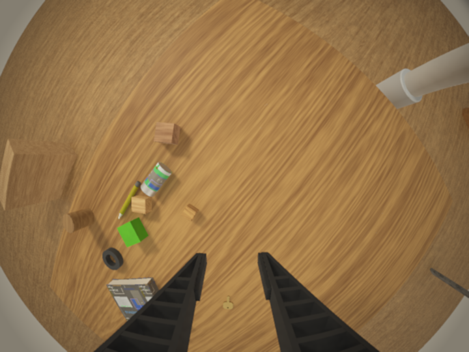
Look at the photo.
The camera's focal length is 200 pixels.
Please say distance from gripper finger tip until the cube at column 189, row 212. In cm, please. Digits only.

26.0

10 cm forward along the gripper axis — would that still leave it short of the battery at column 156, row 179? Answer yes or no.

yes

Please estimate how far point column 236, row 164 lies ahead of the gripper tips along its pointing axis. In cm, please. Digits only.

26.5

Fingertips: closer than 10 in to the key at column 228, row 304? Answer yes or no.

no

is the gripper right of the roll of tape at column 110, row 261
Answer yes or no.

yes

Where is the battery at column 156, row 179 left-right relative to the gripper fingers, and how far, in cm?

left by 13.8

